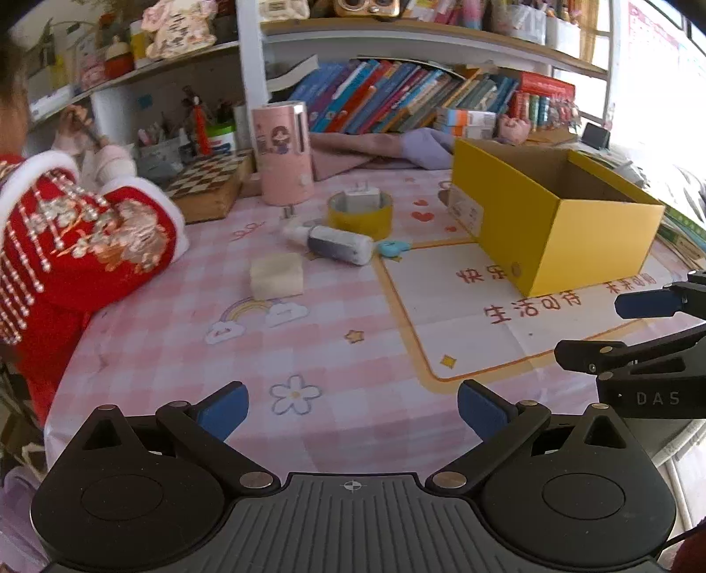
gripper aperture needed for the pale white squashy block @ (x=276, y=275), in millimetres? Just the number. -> 52
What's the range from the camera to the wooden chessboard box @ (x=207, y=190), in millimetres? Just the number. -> 462
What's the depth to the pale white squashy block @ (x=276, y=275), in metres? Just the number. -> 0.320
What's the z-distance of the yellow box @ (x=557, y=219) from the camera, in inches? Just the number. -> 10.1
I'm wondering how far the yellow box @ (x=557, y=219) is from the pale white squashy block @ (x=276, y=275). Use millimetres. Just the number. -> 277
